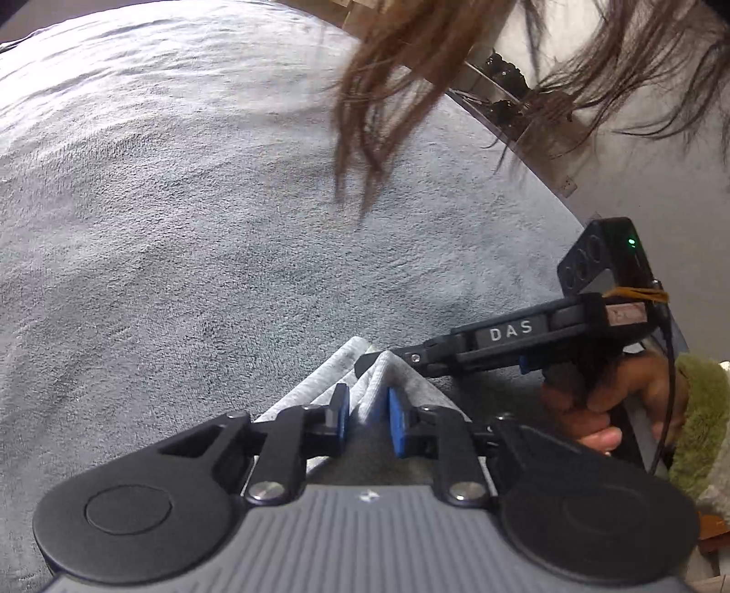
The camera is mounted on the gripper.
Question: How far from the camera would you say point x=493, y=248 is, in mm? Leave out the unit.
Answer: 375

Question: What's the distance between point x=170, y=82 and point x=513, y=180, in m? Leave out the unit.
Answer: 0.574

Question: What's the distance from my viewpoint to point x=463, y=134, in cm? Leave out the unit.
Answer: 55.2

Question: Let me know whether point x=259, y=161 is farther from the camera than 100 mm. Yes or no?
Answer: Yes

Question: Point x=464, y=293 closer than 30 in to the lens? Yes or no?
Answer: Yes

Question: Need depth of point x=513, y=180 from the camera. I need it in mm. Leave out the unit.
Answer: 526

